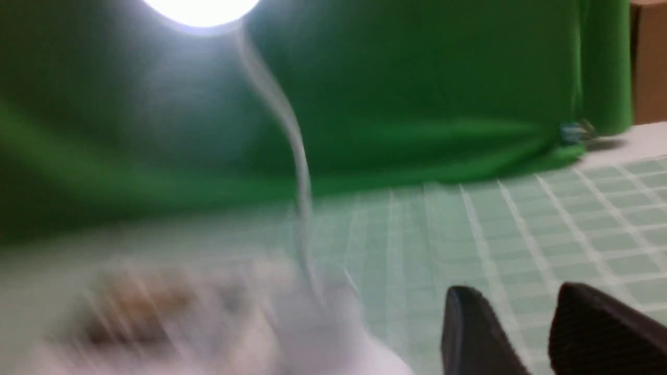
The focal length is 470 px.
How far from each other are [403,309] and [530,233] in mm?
167

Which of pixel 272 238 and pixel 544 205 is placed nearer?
pixel 544 205

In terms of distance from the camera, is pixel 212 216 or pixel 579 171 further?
pixel 212 216

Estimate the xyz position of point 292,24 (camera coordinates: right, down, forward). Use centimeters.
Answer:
(-6.2, -20.8, 57.5)

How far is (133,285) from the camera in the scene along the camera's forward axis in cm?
53.4

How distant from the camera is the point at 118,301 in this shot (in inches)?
20.16

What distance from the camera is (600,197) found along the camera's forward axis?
1.749 ft

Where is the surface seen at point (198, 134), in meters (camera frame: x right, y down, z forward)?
(-0.202, -0.086, 0.658)

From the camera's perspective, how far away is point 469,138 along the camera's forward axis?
624mm

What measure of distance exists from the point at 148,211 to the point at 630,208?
2.082ft

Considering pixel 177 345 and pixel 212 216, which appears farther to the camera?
pixel 212 216

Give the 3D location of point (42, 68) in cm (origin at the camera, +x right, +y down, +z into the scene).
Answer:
(-39.0, -16.6, 61.6)

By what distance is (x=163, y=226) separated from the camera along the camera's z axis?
2.399 ft

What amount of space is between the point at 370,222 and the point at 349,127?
0.431ft

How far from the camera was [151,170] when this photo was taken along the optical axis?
686mm

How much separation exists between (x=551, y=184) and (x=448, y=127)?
0.474ft

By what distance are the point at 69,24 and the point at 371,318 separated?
51.3 cm

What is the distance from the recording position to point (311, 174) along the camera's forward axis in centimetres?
66.8

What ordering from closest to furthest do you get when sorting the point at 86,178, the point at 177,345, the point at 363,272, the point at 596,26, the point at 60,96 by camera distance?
the point at 177,345
the point at 363,272
the point at 596,26
the point at 60,96
the point at 86,178

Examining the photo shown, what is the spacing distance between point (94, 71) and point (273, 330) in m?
0.463

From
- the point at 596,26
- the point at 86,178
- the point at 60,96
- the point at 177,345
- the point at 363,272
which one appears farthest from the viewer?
the point at 86,178

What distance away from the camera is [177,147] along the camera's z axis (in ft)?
2.194

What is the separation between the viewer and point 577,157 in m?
0.616
